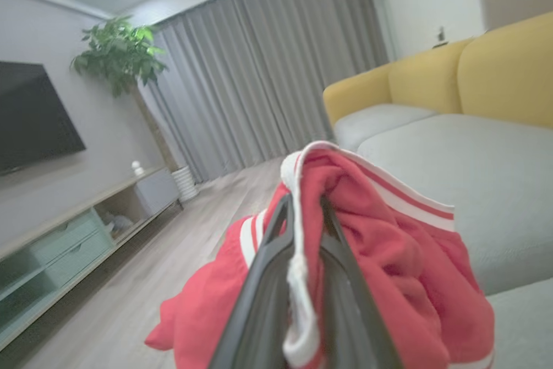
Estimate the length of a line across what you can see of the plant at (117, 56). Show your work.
True size ≈ 77.9 cm
Opposite edges: (77, 72), (154, 43)
Size in pixels = sqrt((154 - 77)^2 + (72 - 43)^2) = 82 px
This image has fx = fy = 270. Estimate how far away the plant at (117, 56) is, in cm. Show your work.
Depth = focal length * true size / size in pixels = 270 * 77.9 / 82 = 256.5 cm
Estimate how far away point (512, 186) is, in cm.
58.6
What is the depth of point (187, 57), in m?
3.433
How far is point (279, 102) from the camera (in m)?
3.605
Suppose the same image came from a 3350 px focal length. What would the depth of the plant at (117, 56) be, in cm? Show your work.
Depth = focal length * true size / size in pixels = 3350 * 77.9 / 82 = 3182.5 cm
